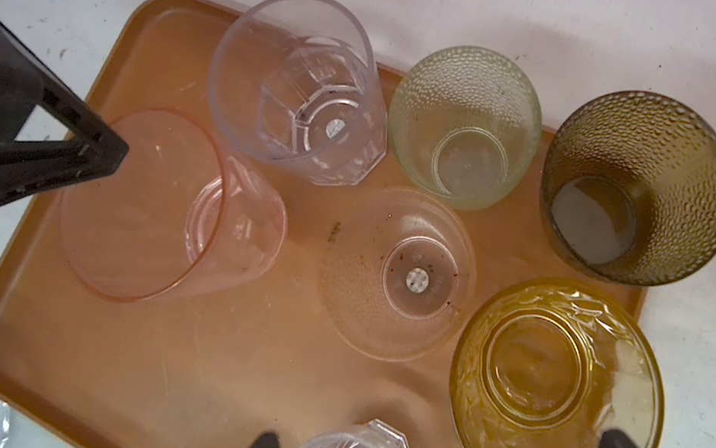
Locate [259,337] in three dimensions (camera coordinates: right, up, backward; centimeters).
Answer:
(-5.6, -6.3, -33.0)

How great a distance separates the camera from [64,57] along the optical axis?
1.326 feet

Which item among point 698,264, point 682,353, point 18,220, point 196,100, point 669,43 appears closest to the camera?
point 698,264

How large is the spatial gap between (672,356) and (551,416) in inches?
2.95

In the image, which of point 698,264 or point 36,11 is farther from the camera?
point 36,11

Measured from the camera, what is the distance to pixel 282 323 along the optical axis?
32.8cm

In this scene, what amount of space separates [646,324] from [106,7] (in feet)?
1.395

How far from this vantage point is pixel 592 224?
0.930 ft

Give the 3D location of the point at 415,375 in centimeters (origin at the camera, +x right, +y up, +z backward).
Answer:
(3.5, -8.0, -30.3)

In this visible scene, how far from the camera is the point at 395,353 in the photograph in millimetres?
296

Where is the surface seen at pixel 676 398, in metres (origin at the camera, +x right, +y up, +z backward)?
(0.174, -0.089, -0.267)

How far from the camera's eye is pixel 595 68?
11.84 inches

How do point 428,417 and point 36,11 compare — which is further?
point 36,11

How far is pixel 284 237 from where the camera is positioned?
1.097 feet

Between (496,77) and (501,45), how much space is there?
0.273ft

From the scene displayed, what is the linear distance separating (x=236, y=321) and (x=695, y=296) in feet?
0.889

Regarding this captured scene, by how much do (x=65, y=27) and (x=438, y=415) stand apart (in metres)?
0.374

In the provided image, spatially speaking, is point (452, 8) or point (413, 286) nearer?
point (413, 286)

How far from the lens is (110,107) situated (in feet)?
1.257

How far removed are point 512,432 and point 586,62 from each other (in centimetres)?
21.1

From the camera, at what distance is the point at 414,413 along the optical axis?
0.300 m

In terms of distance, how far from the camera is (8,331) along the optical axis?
1.238ft

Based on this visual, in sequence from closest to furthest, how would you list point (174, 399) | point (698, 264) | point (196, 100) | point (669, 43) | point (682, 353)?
point (698, 264), point (682, 353), point (669, 43), point (174, 399), point (196, 100)
